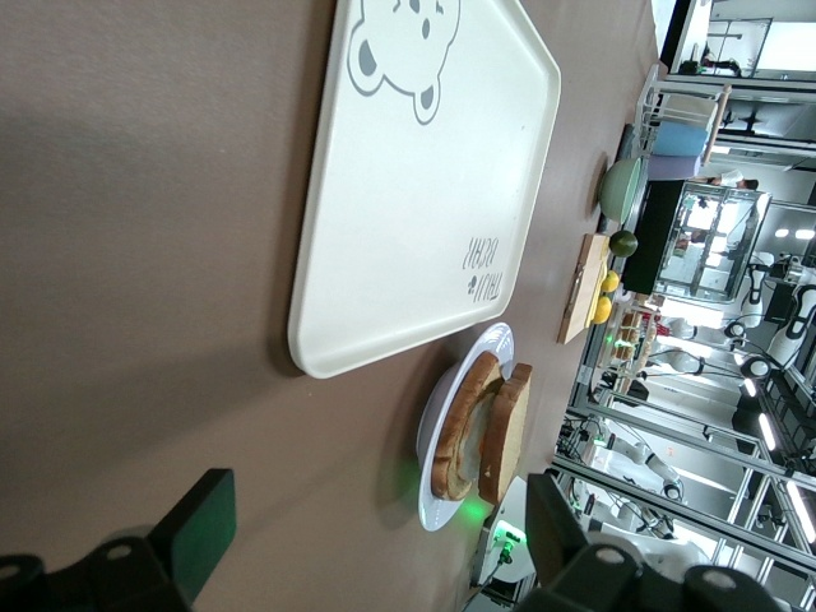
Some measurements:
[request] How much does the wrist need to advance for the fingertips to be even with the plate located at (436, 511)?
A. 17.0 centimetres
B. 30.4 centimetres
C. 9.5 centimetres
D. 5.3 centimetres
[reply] B.
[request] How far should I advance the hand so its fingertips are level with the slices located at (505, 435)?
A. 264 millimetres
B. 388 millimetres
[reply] A.
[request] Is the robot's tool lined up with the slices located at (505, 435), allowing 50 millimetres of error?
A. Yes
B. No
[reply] B.
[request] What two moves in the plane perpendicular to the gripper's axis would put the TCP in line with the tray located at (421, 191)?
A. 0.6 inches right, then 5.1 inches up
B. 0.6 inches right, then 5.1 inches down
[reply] A.
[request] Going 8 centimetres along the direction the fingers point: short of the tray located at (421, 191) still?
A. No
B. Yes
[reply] B.
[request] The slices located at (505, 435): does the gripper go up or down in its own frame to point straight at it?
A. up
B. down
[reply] B.
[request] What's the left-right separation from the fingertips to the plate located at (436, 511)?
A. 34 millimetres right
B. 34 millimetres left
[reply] A.
